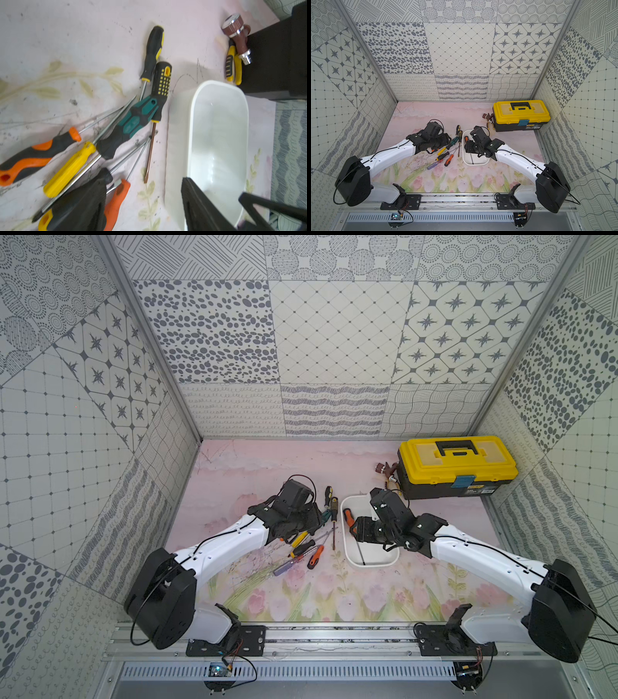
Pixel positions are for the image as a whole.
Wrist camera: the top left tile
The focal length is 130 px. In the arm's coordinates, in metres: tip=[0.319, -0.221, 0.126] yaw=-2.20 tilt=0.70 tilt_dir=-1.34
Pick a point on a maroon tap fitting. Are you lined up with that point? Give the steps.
Maroon tap fitting: pixel (236, 35)
Spot straight below the gripper: (112, 156)
Gap right in the image ≈ 0.289 m
Gap up in the image ≈ 0.229 m
Image right, in the arm's axes = (cos(yaw), sin(yaw)) = (cos(-2.20), sin(-2.20)) = (-0.589, -0.808)
Image up, in the arm's axes = (-sin(yaw), cos(yaw)) = (0.808, -0.589)
Move = gap right × image right + gap up × image up = 0.289 × (-0.589, -0.808) + 0.229 × (0.808, -0.589) = (0.015, -0.368) m
New position = tip + move = (0.319, -0.221) + (0.015, -0.368) = (0.334, -0.589) m
Length of the move = √(0.015² + (-0.368)²) = 0.368 m
Lined up (within 0.02 m)? 0.368 ≥ 0.02, so no
